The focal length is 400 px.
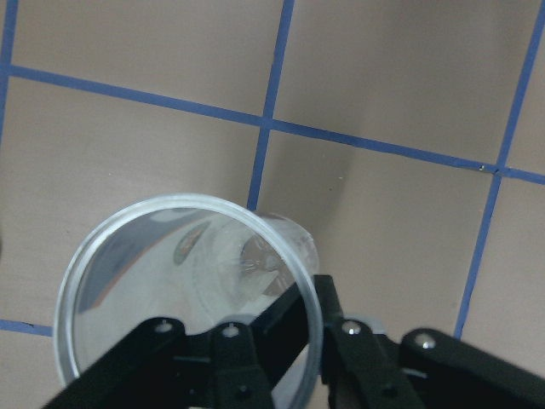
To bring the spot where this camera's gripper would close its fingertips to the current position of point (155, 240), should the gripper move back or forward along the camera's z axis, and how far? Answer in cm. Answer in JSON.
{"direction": "forward", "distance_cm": 3.7}

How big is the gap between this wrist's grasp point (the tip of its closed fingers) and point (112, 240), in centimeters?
8.7

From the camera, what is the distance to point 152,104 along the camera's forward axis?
0.37 m

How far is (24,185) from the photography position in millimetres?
367

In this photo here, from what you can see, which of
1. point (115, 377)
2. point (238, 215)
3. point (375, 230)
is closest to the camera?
point (115, 377)

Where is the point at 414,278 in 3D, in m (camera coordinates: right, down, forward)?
(0.139, 0.078, 0.412)

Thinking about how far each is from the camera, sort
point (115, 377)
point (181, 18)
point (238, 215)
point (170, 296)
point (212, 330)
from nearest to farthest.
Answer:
point (115, 377) → point (212, 330) → point (238, 215) → point (170, 296) → point (181, 18)

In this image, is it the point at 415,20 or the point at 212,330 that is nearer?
the point at 212,330

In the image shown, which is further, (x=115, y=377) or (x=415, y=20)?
(x=415, y=20)

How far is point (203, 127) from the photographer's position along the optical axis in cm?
37.5

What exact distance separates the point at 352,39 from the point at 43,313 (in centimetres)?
39.6

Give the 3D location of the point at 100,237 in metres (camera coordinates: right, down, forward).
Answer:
(-0.074, 0.014, 0.165)

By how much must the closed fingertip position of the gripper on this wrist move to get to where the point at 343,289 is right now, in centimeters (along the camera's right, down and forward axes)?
(5.4, 4.9, 24.8)

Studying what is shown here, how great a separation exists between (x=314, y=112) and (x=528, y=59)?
22.2cm

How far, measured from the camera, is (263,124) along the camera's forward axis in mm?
379

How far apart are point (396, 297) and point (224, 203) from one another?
0.985ft

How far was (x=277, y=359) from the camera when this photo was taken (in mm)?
124

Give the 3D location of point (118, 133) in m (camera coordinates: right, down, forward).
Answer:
(-0.149, -0.065, 0.368)

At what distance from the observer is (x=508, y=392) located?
0.09 metres

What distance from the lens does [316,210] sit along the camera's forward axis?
1.294 feet

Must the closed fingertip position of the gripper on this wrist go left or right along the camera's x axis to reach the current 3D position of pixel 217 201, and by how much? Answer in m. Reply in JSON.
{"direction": "left", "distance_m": 0.038}

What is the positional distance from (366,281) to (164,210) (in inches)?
11.02

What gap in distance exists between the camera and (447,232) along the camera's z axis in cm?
40.9

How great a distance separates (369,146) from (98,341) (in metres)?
0.30

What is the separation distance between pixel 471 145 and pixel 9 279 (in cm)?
46.9

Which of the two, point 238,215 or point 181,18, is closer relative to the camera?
point 238,215

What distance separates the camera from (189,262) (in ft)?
0.80
